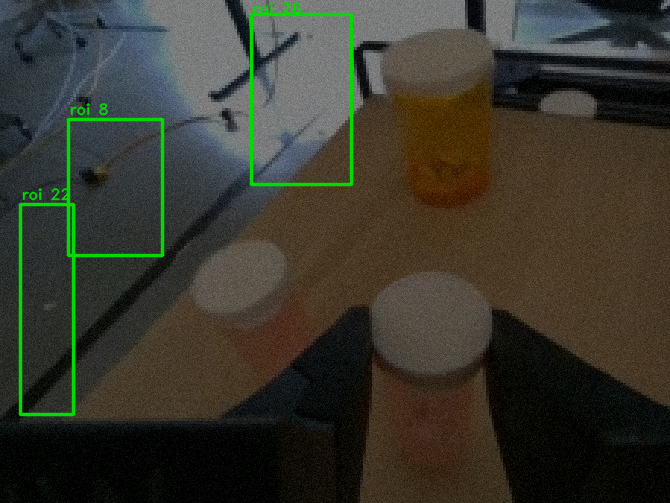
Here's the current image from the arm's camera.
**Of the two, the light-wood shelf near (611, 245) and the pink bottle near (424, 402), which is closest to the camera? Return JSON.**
{"estimate": "pink bottle"}

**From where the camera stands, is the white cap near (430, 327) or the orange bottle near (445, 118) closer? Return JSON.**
{"estimate": "white cap"}

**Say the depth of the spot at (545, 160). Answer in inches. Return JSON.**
{"estimate_in": 8.9}

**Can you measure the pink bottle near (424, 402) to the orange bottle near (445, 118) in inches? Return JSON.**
{"estimate_in": 4.8}

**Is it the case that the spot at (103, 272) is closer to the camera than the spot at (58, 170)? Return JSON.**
{"estimate": true}

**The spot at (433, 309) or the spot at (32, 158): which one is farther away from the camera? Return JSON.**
{"estimate": "spot at (32, 158)"}

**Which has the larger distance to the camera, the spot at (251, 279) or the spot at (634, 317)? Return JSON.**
{"estimate": "spot at (634, 317)"}

